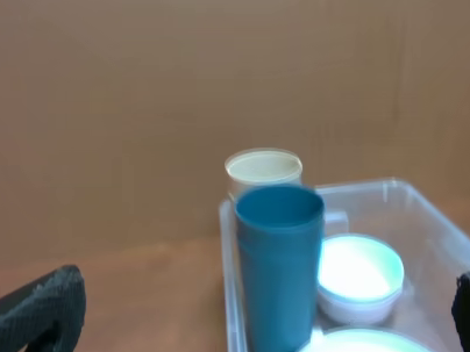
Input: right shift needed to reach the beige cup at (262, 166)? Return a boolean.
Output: False
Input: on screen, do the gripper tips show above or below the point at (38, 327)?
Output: Above.
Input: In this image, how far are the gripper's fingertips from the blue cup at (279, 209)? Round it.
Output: Approximately 0.31 m.
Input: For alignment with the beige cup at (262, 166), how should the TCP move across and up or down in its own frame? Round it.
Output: Left 0.01 m, then down 0.16 m.
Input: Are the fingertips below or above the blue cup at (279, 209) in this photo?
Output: Below.
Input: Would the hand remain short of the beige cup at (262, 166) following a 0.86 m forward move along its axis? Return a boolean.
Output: False
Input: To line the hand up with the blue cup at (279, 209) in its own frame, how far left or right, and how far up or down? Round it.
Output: Right 0.01 m, then down 0.16 m.
